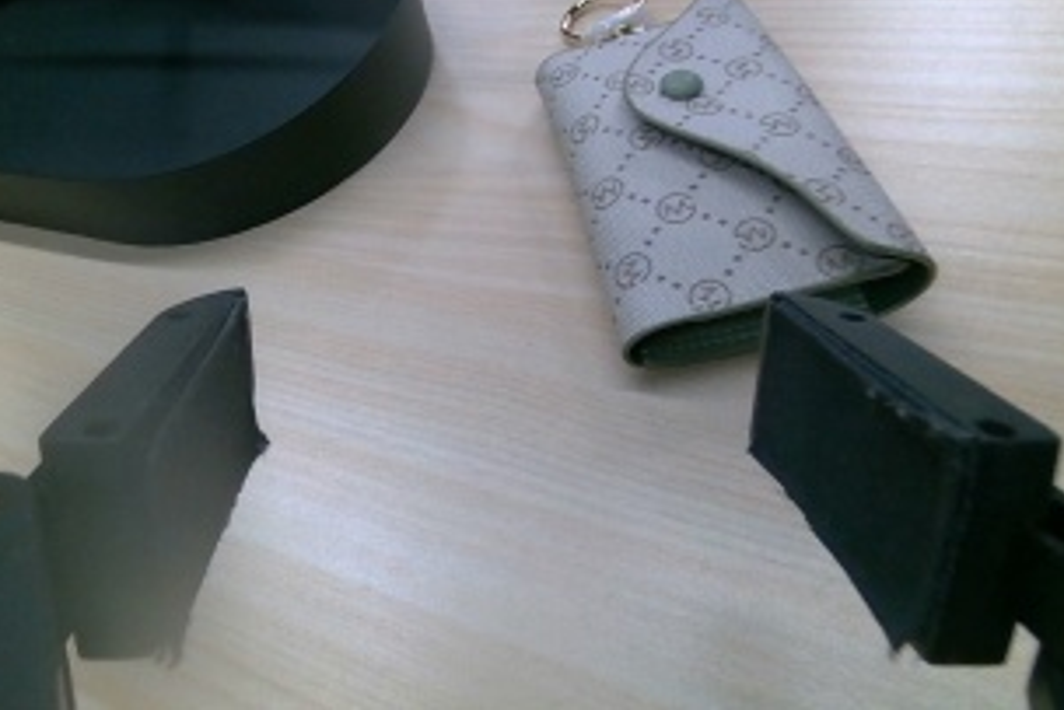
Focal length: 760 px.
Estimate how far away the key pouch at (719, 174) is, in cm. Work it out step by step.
Physical span ≈ 5.9 cm
Endpoints: (587, 218), (840, 135)
Span in pixels = √((840 - 587)² + (218 - 135)²) = 266 px
Depth = focal length · physical span / span in pixels = 760 · 5.9 / 266 = 16.9 cm
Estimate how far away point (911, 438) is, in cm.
6.9
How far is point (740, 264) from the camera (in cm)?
16.2
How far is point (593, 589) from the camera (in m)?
0.15
